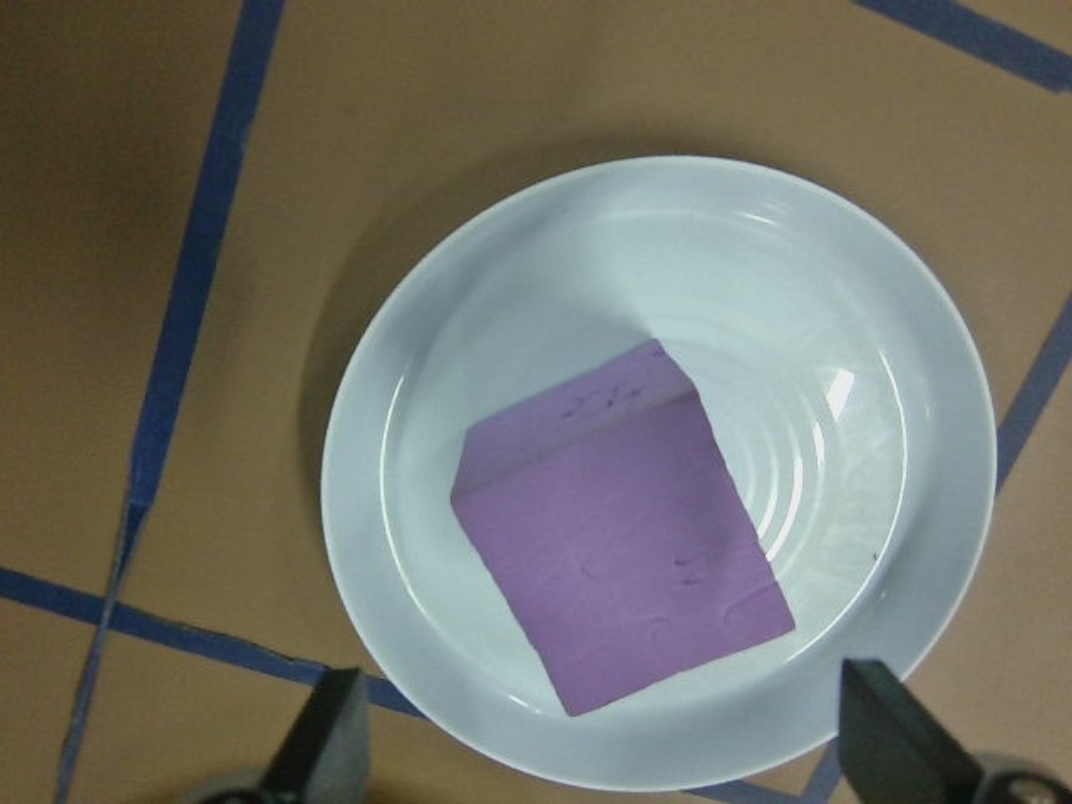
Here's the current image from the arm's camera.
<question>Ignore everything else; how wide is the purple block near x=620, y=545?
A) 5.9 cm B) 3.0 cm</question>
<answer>A</answer>
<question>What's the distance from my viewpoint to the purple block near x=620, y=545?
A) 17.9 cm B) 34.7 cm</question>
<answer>A</answer>
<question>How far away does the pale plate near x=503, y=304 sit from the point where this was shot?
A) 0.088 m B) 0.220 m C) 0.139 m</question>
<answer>B</answer>
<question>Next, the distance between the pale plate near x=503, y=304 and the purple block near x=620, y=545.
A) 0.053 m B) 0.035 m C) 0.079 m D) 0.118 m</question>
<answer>C</answer>
